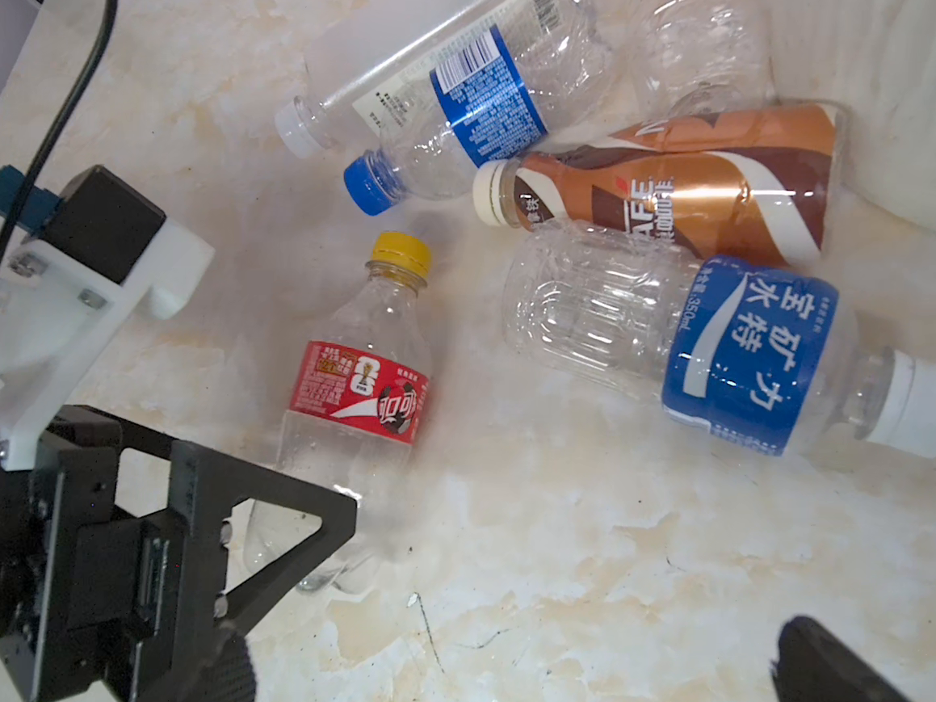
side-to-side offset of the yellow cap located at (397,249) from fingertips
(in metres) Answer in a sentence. Measured sideways from the fingers, the position of the yellow cap located at (397,249) is 0.054 metres left.
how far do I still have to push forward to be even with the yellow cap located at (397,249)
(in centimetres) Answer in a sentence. The along-axis distance from the fingertips to the yellow cap located at (397,249) works out to 20.1 centimetres.
